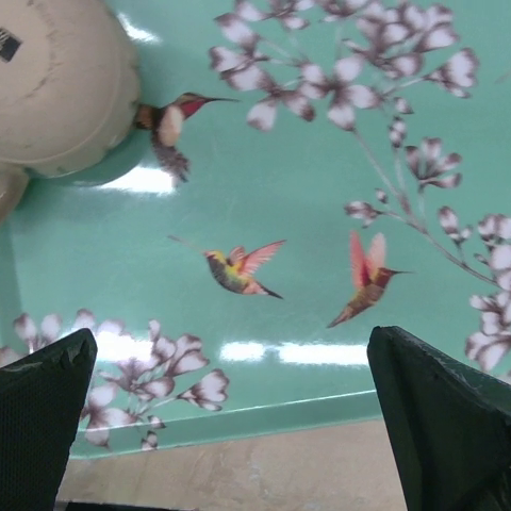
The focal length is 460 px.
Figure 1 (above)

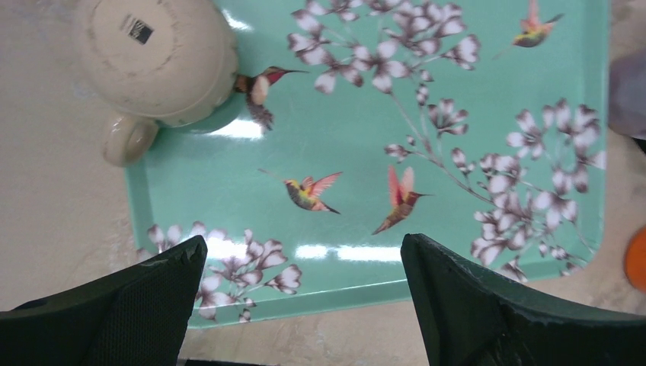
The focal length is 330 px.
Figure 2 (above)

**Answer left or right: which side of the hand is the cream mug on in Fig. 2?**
left

